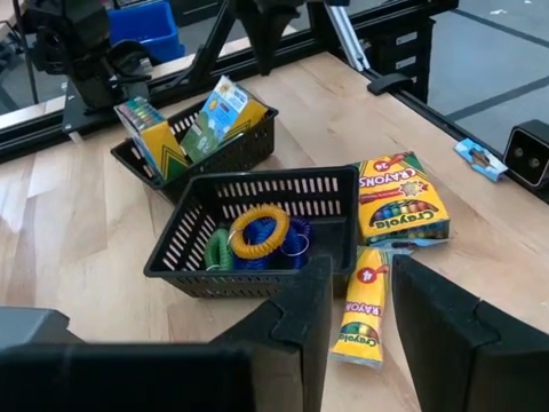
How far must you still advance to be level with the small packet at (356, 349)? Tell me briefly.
About 96 millimetres, forward only.
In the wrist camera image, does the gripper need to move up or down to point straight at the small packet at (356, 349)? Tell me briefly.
That's a move down.
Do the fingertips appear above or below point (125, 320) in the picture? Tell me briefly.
The fingertips appear above point (125, 320) in the picture.
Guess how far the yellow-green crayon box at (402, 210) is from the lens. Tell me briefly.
It's about 318 millimetres away.
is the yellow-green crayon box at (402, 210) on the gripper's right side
yes
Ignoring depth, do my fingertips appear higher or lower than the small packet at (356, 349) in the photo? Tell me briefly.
The fingertips are higher in the photo.
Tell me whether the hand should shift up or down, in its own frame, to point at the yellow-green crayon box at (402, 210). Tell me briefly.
The gripper should go down.
